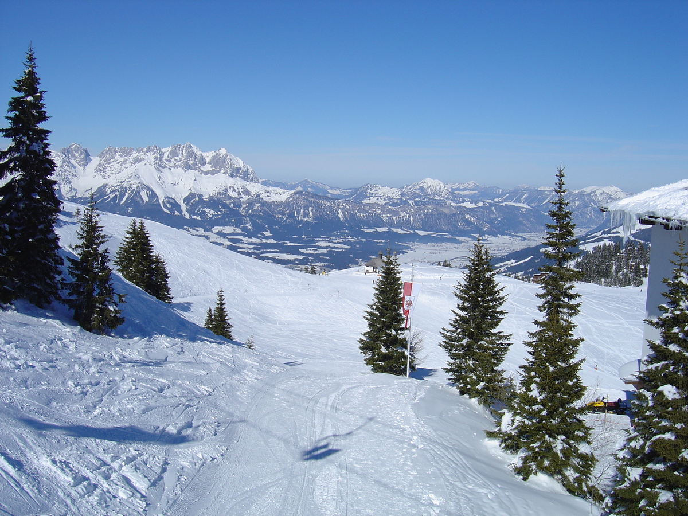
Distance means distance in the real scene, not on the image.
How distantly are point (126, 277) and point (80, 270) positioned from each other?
81.4 ft

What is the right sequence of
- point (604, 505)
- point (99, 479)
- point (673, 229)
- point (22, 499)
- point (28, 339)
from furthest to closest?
1. point (28, 339)
2. point (673, 229)
3. point (604, 505)
4. point (99, 479)
5. point (22, 499)

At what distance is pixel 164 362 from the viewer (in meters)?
15.2

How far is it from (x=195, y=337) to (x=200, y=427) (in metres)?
12.7

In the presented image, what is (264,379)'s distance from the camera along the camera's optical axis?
16688 mm

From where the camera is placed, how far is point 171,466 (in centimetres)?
821

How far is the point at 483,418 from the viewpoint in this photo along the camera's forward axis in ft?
52.1

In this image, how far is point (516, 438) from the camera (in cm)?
1101

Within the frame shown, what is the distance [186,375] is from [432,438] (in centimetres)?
859

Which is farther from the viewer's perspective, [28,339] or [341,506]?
[28,339]

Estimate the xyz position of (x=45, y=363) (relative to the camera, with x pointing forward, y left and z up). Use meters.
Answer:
(11.45, 8.42, -2.96)

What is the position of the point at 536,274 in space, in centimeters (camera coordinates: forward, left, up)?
(1598, -758, -66)

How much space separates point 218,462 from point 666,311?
9.81 meters

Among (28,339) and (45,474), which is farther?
(28,339)

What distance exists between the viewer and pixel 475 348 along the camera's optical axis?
19.1 metres

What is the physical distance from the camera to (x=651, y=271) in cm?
1108

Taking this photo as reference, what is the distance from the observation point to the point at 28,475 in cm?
643

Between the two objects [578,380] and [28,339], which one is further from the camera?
[28,339]

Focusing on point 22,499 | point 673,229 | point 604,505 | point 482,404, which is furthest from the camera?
point 482,404

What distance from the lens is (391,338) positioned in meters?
24.1

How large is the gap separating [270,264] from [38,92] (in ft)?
191

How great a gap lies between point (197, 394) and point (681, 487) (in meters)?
12.0

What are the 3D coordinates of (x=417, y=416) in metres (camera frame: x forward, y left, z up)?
(13.77, -2.49, -5.37)
